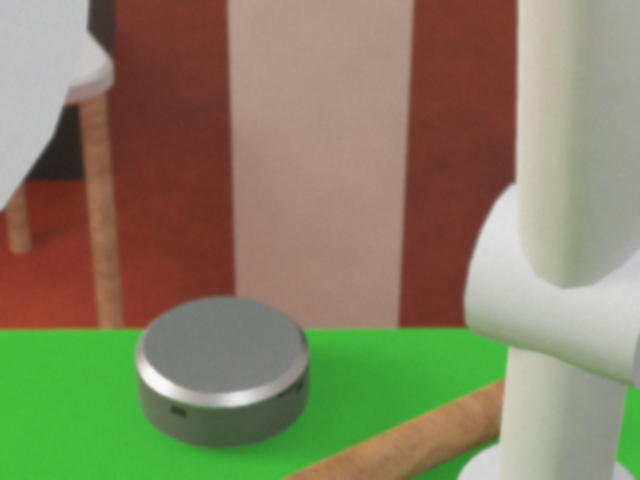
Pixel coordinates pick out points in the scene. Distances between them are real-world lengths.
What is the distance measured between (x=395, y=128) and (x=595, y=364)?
1.139 meters

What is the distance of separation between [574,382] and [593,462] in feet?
0.150

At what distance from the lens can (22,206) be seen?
6.829 ft

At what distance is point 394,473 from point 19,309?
1380 mm

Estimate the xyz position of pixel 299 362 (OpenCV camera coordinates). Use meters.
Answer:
(-0.010, 0.059, 0.737)

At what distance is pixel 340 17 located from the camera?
1624mm

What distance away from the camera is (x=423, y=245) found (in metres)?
2.141

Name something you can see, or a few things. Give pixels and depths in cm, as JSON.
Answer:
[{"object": "can", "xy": [223, 373], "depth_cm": 72.7}]

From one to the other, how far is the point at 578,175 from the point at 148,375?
0.909 ft

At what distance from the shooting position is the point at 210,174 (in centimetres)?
229.3

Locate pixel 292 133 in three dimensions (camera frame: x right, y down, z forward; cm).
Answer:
(-3.1, -11.8, 170.3)

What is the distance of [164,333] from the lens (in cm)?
75.2

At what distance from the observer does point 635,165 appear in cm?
53.2

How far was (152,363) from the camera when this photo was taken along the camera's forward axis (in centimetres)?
73.3

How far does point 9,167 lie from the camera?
198 mm

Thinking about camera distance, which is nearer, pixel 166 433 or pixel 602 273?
pixel 602 273

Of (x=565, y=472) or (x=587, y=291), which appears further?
(x=565, y=472)

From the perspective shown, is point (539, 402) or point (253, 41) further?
point (253, 41)
